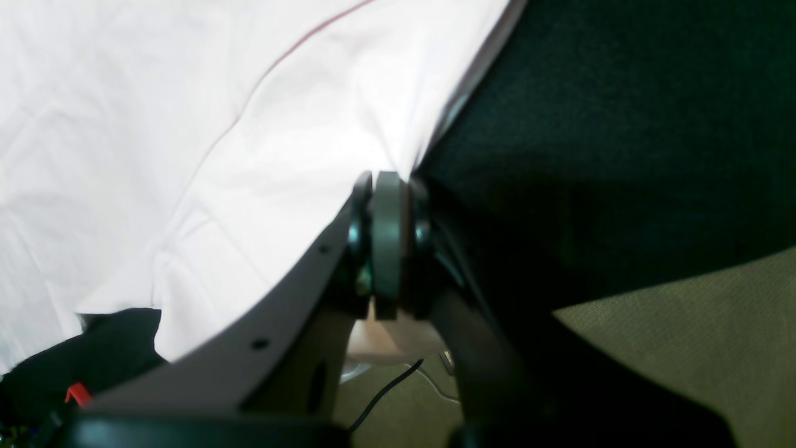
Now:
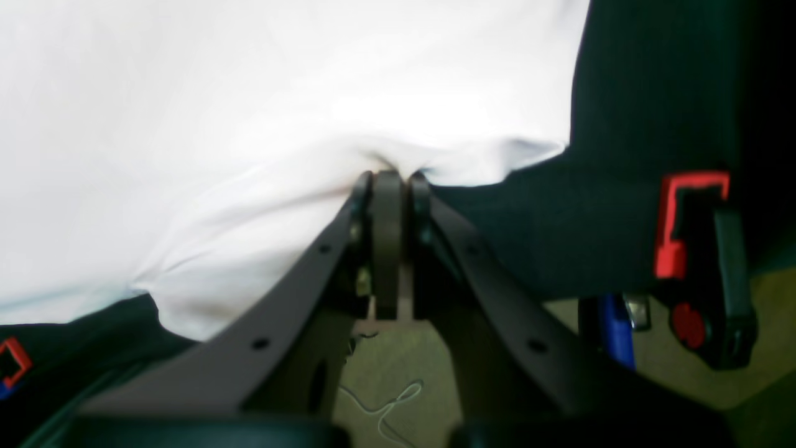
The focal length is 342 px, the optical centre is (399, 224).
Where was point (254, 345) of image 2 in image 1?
on the gripper
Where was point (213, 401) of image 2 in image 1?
on the gripper
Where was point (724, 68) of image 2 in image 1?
out of view
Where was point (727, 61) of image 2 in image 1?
out of view
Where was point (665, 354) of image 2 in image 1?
out of view
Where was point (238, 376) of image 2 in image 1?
on the gripper
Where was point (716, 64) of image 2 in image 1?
out of view
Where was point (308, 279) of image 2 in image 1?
on the gripper
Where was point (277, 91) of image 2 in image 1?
out of view
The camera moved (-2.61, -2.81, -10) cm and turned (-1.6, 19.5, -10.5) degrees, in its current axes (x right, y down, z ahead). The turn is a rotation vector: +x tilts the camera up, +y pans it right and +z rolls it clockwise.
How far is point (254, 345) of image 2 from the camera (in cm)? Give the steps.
In image 1: it moves with the camera, so can't triangulate
Estimated depth ≈ 5.8 cm
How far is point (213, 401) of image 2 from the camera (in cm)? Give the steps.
In image 1: it moves with the camera, so can't triangulate
Estimated depth ≈ 4.6 cm
